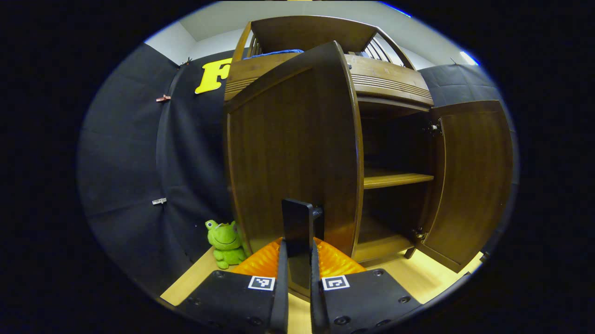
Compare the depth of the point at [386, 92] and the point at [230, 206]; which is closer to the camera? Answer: point at [386, 92]
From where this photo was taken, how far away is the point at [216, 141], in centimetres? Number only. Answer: 70.1
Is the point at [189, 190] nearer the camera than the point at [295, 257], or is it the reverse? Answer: point at [295, 257]
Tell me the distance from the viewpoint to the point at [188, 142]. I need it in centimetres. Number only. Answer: 67.6
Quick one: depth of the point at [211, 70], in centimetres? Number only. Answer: 64.0
